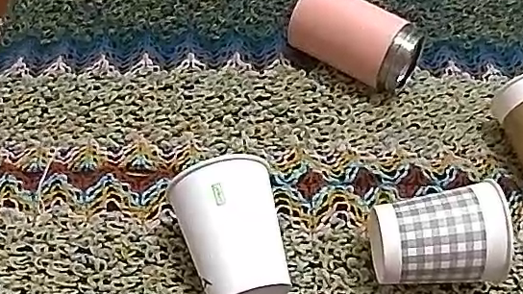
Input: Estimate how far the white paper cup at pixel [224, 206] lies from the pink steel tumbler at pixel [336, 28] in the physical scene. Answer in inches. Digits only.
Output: 7.7
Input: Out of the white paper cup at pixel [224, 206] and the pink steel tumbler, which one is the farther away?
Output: pink steel tumbler
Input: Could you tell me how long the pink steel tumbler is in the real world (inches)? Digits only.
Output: 4.4
